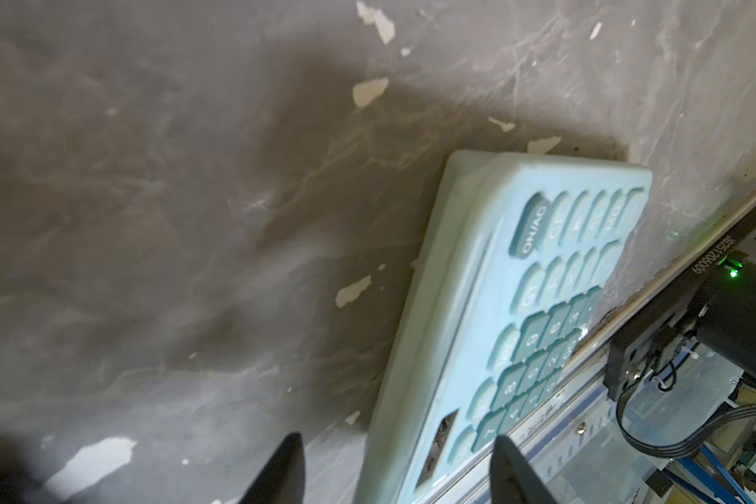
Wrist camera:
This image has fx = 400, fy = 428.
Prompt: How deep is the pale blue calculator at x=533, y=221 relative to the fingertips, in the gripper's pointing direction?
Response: 33 mm.

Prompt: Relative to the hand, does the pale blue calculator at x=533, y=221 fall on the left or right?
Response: Right.

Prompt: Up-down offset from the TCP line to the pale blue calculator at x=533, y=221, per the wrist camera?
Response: Up 43 mm.

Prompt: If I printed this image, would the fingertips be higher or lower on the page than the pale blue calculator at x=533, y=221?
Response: Lower.

